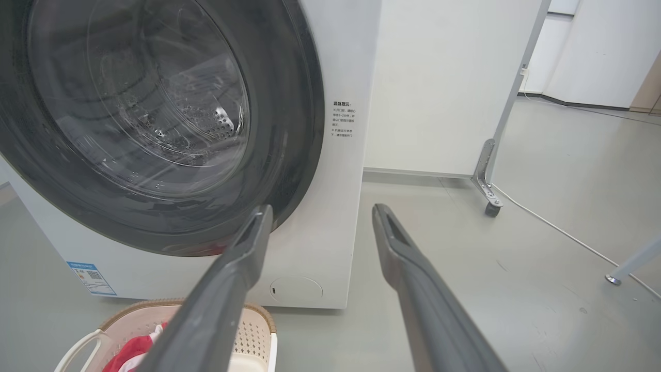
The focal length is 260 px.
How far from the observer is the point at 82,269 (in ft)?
1.66

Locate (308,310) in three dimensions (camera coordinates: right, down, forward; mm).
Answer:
(-54, 241, 585)

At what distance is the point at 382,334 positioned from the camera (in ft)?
1.78

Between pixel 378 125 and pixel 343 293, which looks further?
pixel 378 125

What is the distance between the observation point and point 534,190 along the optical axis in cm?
109.2

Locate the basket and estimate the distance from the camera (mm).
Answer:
[255, 330], 443 mm

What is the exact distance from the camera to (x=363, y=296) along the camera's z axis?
62.2cm

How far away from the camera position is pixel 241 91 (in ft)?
1.08

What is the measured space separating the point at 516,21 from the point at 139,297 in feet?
4.07

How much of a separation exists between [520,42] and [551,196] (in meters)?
0.65

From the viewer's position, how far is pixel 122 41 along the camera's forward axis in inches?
12.75

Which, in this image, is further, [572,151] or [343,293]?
[572,151]

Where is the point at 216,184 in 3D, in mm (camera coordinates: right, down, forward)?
(-175, -33, 386)

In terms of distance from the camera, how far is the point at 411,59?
794 mm

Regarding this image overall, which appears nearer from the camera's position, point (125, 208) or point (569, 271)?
point (125, 208)

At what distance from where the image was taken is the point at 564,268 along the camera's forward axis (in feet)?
2.33

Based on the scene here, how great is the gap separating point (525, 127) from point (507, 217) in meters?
1.44

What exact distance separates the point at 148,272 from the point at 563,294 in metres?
0.98
